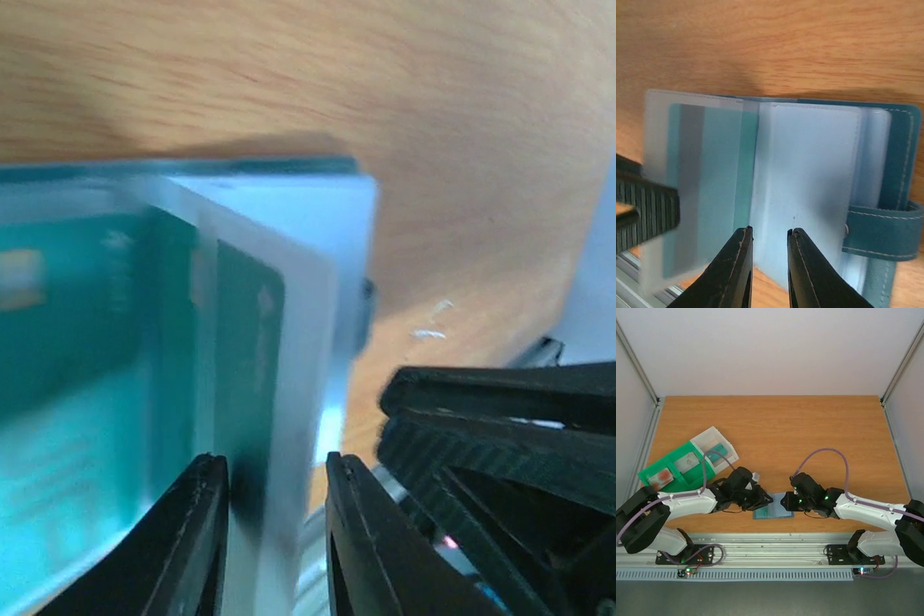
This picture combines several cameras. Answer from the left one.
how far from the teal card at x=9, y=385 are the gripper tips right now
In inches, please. 2.1
